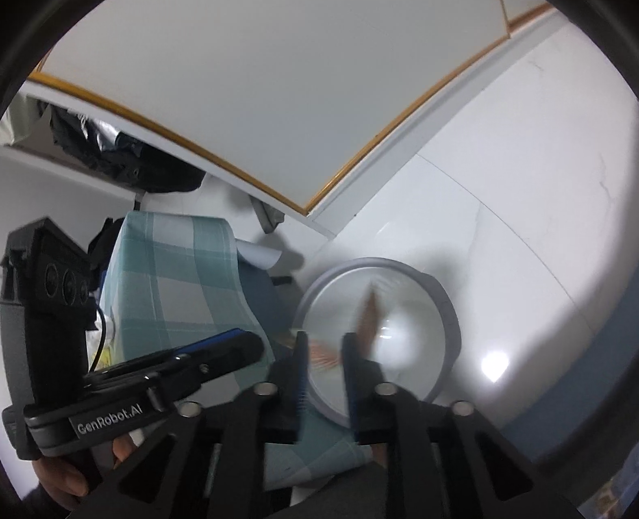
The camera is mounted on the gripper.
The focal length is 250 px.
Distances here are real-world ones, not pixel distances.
The vector from pixel (162, 225) to pixel (248, 227) has a length of 47.0 centimeters.
The vector from pixel (461, 300) to pixel (297, 365) has a length of 42.5 centimeters.
The vector from pixel (240, 228) to pixel (337, 140) has a length of 54.5 centimeters.
Along the viewing axis, pixel (248, 227) lies beyond pixel (473, 353) by 44.5 centimeters.
Pixel (162, 225) lies at roughly 35.1 centimeters from the camera.
